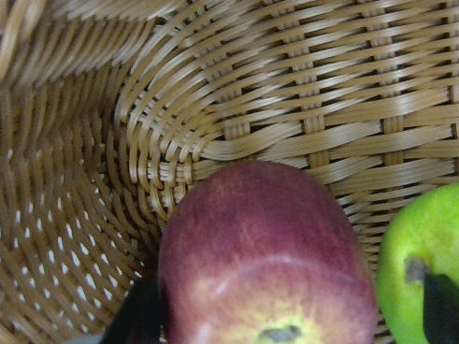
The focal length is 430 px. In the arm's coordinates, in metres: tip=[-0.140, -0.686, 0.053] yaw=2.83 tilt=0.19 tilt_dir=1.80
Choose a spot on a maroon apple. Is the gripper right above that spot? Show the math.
Maroon apple: at (264, 268)
Spot straight below the gripper: (288, 286)
Offset right in the image ≈ -0.011 m
Offset up in the image ≈ 0.025 m
Image right, in the arm's axes = (cos(yaw), sin(yaw)) = (cos(2.83), sin(2.83)) = (-0.952, 0.307)
Image up, in the arm's axes = (-sin(yaw), cos(yaw)) = (-0.307, -0.952)
Move = offset right · image right + offset up · image up = -0.011 · (-0.952, 0.307) + 0.025 · (-0.307, -0.952) = (0.003, -0.027) m
New position = tip + move = (-0.140, -0.686) + (0.003, -0.027) = (-0.137, -0.713) m
Length of the move = √(0.003² + (-0.027)²) = 0.027 m
Lined up (within 0.02 m)? 0.027 ≥ 0.02, so no
